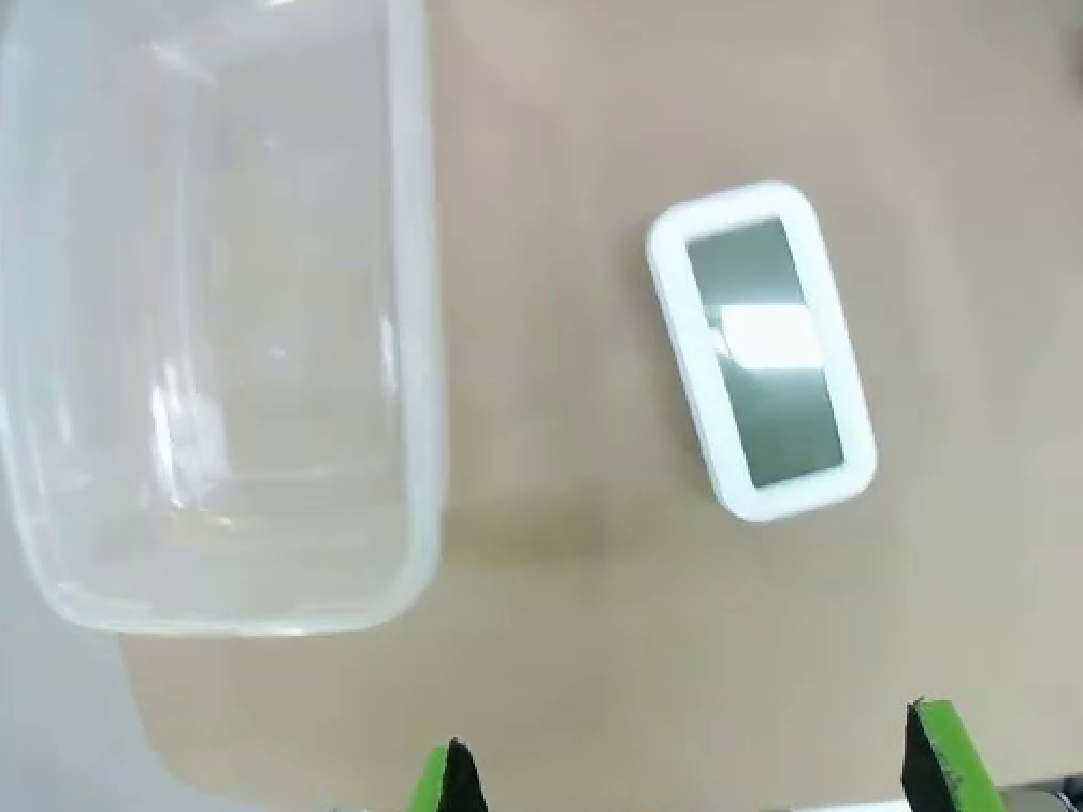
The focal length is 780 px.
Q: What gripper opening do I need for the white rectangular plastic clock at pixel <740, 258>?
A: 7.0cm
